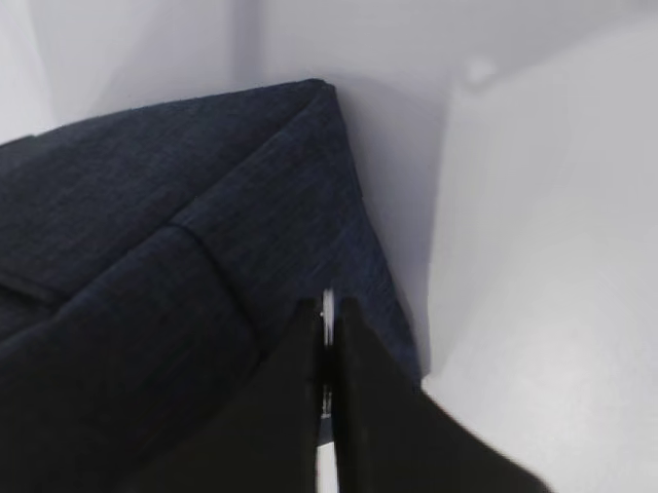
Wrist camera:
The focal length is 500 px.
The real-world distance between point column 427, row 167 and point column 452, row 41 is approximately 46 millimeters.
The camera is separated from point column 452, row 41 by 169 millimeters.
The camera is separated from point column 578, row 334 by 181 millimeters.
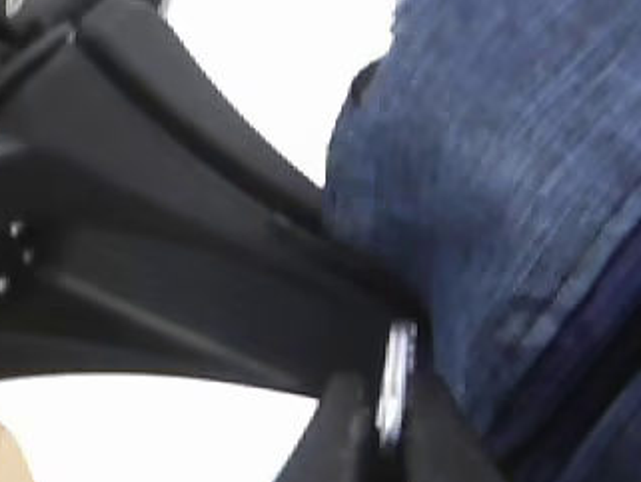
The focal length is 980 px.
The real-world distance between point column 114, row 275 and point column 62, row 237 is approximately 11 millimeters.
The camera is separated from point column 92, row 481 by 426 millimeters.
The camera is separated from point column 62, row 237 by 171 millimeters.
